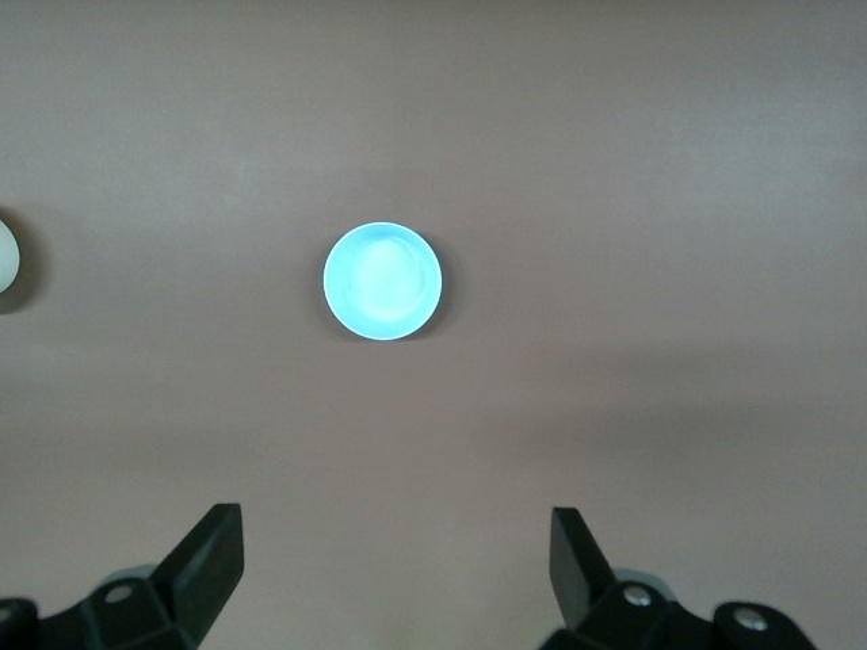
Along the approach axis only, how far from the fingertips to the blue bowl @ (384, 276)? (Unit: inches) No need to be exact. Depth-wise, along the approach, the blue bowl @ (384, 276) lies in front of the fingers by 16 inches.
pointing at the blue bowl @ (384, 276): required horizontal and vertical move
(Unit: inches) No need to be exact. Along its own axes, the gripper should go toward the blue bowl @ (384, 276) by 2 inches to the left and 3 inches up.
